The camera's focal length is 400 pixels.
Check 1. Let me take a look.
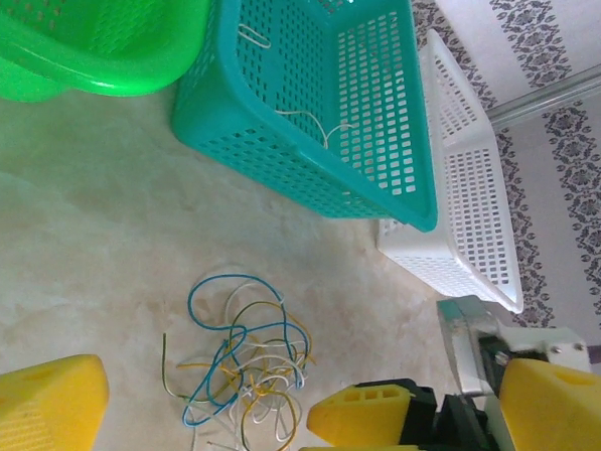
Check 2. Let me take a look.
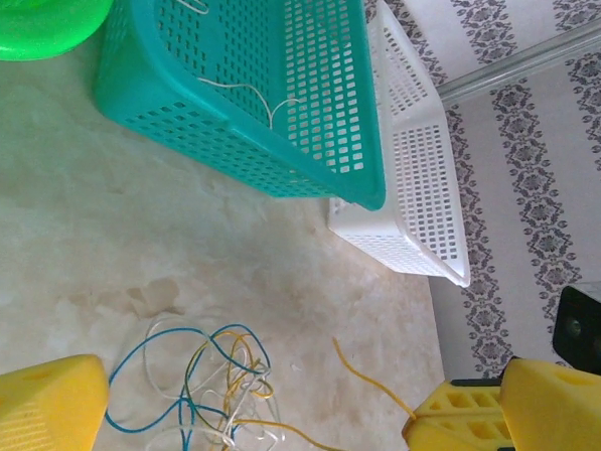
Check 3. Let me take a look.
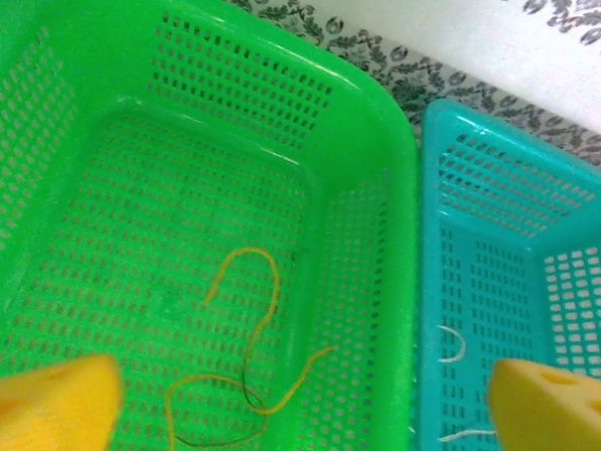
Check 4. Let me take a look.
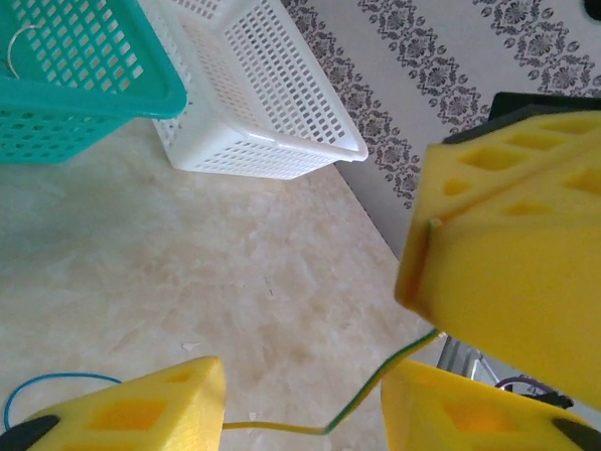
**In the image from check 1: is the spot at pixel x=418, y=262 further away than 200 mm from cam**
Yes.

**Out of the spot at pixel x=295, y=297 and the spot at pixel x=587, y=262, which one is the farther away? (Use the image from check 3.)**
spot at pixel x=587, y=262

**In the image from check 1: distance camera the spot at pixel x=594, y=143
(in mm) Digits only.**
729

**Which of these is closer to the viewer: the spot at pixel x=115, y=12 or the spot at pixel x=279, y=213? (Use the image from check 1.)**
spot at pixel x=115, y=12

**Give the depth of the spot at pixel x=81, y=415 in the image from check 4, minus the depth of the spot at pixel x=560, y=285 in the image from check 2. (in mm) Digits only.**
-621

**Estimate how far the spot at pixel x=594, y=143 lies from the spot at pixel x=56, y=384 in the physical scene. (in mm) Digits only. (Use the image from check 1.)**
901

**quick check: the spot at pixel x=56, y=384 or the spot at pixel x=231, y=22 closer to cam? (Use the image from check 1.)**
spot at pixel x=56, y=384

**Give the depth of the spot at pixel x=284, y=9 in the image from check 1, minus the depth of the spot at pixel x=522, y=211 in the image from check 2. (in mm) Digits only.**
-291

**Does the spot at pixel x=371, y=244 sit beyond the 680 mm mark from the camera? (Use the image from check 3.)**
No.

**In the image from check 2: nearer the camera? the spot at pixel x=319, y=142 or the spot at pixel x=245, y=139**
spot at pixel x=245, y=139

